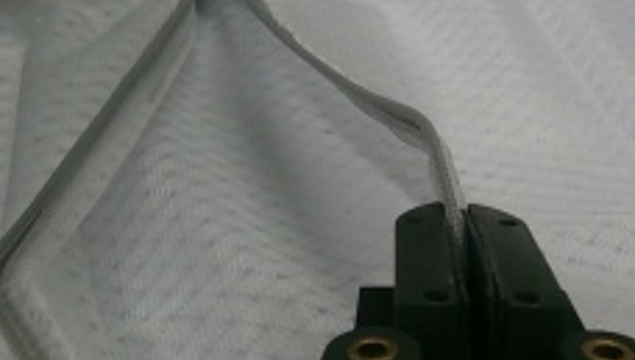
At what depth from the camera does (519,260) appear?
85 millimetres

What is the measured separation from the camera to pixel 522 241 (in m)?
0.092

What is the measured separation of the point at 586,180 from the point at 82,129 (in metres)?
0.138

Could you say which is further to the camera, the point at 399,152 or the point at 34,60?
the point at 34,60

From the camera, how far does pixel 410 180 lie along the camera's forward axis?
6.34 inches

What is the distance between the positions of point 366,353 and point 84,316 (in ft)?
0.258

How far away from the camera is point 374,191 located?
159 millimetres

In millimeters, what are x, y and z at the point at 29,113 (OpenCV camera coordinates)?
(-79, -18, 183)

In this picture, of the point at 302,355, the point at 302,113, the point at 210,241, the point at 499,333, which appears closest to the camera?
the point at 499,333

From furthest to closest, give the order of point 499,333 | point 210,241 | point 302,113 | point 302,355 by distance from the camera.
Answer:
1. point 302,113
2. point 210,241
3. point 302,355
4. point 499,333

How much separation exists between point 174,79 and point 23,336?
0.295ft

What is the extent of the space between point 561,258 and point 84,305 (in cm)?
11.0

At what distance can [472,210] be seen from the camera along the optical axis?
107 mm

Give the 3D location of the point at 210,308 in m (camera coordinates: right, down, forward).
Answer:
(-0.024, 0.029, 0.140)

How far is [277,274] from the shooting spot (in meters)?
0.144

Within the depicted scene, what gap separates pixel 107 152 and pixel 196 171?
0.025m

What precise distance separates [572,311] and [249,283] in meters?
0.085

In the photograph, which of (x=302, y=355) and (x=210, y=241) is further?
(x=210, y=241)

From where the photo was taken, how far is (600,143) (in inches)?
6.58

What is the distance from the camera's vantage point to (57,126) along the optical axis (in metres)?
0.175

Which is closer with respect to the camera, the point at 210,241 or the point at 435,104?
the point at 210,241

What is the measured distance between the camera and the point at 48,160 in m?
0.167

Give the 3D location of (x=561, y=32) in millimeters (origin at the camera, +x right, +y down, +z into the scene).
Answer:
(82, -50, 199)
